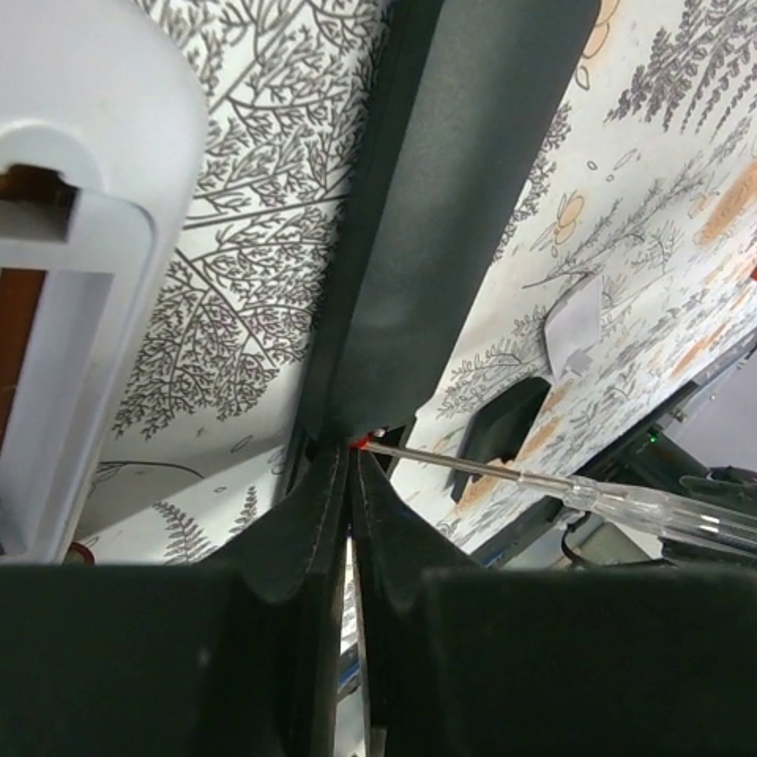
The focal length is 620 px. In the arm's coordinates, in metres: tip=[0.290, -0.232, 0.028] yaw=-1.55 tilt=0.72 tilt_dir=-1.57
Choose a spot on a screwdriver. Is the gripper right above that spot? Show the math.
Screwdriver: pixel (669, 516)
Going straight down, the gripper lands at: (313, 424)
Offset right in the image ~ 0.066 m
Offset up in the image ~ -0.028 m
Image right, in the arm's axes = (cos(yaw), sin(yaw)) = (cos(-1.55), sin(-1.55)) = (0.021, -1.000)
Image up, in the arm's axes = (-sin(yaw), cos(yaw)) = (1.000, 0.021)
Move = offset right * image right + offset up * image up = 0.066 * (0.021, -1.000) + (-0.028) * (1.000, 0.021) = (-0.027, -0.067) m
New position = tip + move = (0.290, -0.232) + (-0.027, -0.067) = (0.263, -0.299) m
Distance to move = sqrt((-0.027)**2 + (-0.067)**2) = 0.072 m
Lined up (within 0.02 m)? 0.072 >= 0.02, so no
